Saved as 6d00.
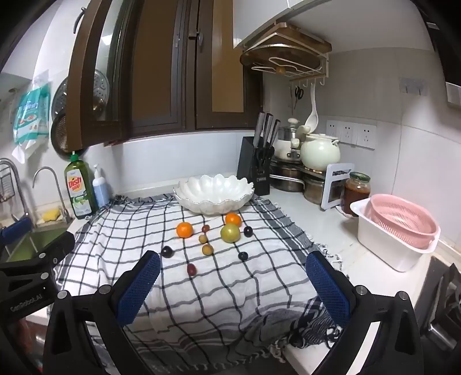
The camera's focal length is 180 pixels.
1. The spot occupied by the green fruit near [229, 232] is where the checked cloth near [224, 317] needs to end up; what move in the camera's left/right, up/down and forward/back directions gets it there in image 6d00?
6 millimetres right, 123 millimetres up and 159 millimetres forward.
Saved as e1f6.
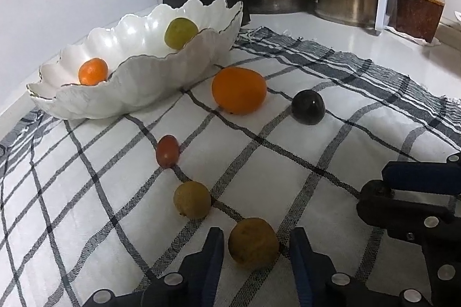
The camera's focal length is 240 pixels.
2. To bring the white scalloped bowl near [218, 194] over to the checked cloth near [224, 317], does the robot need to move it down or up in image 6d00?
Down.
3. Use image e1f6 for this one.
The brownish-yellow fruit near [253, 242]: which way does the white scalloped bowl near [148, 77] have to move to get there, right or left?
Right.
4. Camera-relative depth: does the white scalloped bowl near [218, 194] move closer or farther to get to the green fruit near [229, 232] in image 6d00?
Closer.
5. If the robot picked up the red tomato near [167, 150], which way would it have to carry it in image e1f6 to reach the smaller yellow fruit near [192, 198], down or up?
Down.
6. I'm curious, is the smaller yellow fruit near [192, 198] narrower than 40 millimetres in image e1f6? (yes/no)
Yes.
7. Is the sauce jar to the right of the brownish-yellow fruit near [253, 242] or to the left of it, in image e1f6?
Right.
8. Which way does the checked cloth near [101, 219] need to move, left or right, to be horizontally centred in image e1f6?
Right.
